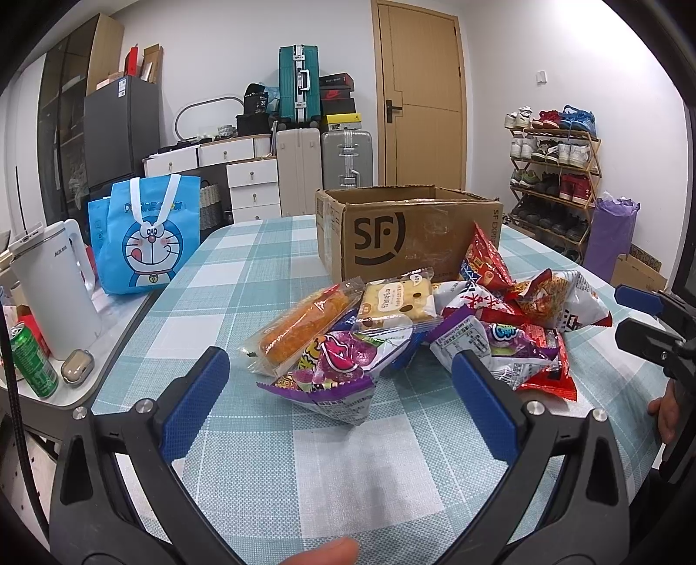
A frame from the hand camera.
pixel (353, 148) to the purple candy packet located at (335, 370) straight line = 187.5 centimeters
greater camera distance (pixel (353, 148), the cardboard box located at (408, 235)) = Pixel (353, 148)
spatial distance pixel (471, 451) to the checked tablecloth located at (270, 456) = 12.6 centimeters
